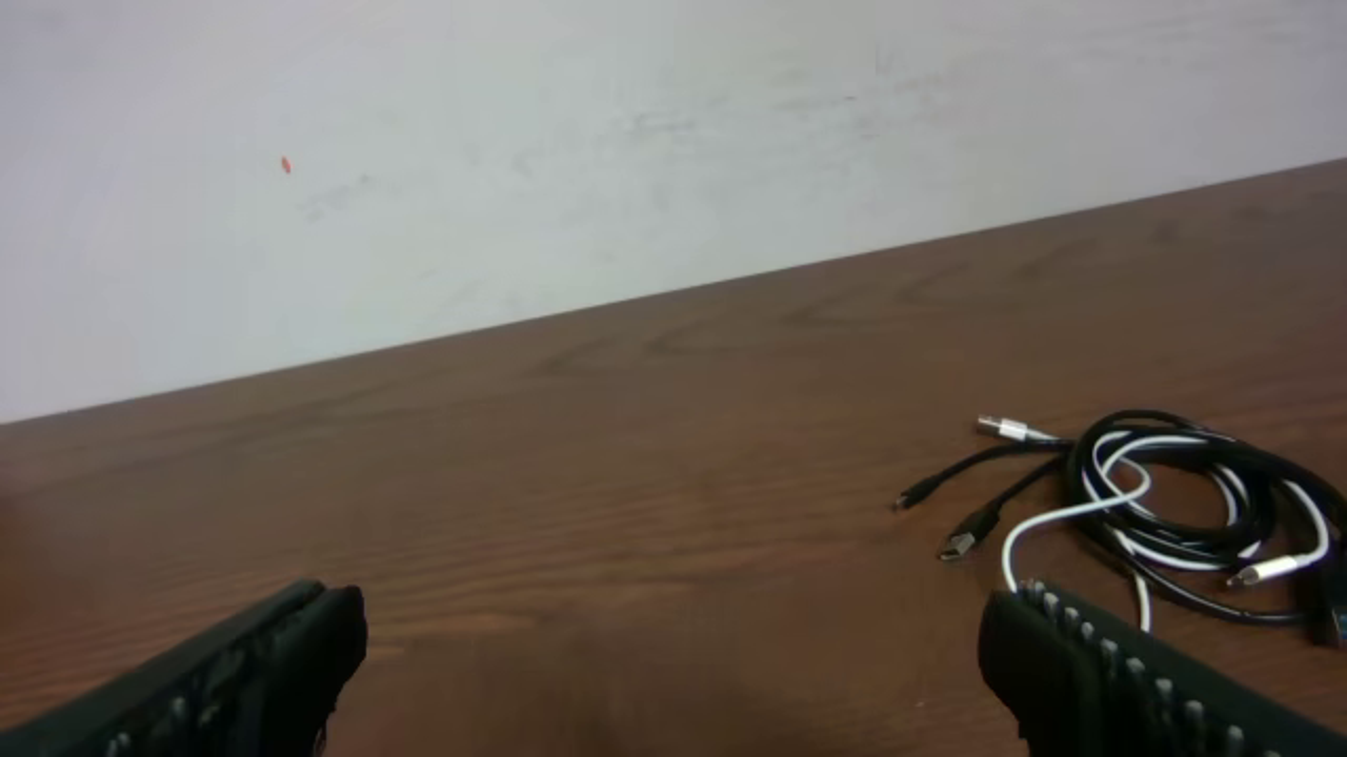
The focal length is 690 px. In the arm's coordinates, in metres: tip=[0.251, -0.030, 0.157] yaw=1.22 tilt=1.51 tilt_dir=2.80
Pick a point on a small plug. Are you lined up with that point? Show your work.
Small plug: at (971, 533)
Going straight down, the gripper lands: below the image
Error right in the image ≈ 0.116 m
Error up in the image ≈ 0.173 m
Image right, in the arm's axes = (cos(yaw), sin(yaw)) = (cos(1.22), sin(1.22)) = (0.344, 0.939)
Image up, in the arm's axes = (-sin(yaw), cos(yaw)) = (-0.939, 0.344)
Move = error right · image right + error up · image up = 0.116 · (0.344, 0.939) + 0.173 · (-0.939, 0.344) = (-0.123, 0.168) m
New position = tip + move = (0.251, -0.030) + (-0.123, 0.168) = (0.128, 0.138) m
Length of the move = √((-0.123)² + 0.168²) = 0.208 m
Lined up (within 0.02 m)? 0.208 ≥ 0.02, so no
